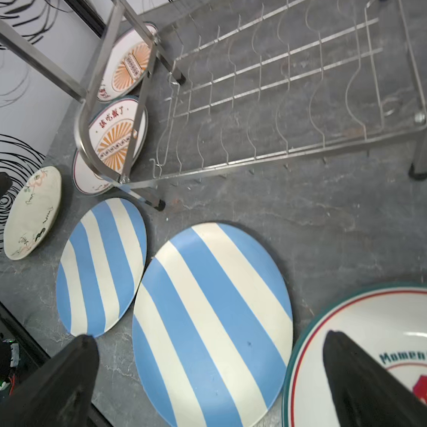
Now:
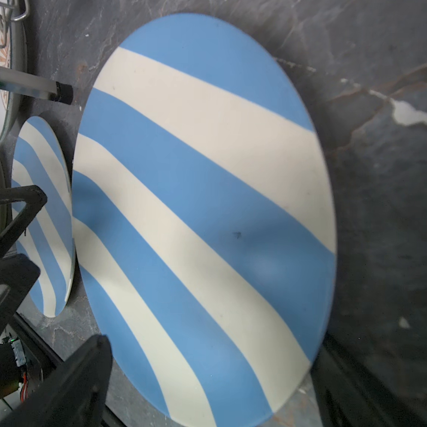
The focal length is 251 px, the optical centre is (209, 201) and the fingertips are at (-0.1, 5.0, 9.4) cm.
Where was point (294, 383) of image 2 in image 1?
[257, 420]
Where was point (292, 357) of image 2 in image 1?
[261, 403]
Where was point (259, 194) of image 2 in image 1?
[265, 332]
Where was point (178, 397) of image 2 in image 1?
[184, 415]
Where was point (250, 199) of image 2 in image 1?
[260, 332]
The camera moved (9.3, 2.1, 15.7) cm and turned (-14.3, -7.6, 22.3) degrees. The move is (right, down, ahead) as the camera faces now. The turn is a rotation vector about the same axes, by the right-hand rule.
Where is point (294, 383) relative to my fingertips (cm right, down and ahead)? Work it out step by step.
In image 1: (257, 420)
Lens distortion: small, but non-square pixels can throw off triangulation
Estimated depth ≈ 9.1 cm
Right of the camera ≈ 3.1 cm
Down from the camera ≈ 6.2 cm
Offset = (right, down, depth) − fingertips = (3.1, 6.2, 9.1) − (-0.1, 5.0, 9.4) = (3.2, 1.2, -0.3) cm
Between the fingers? maybe
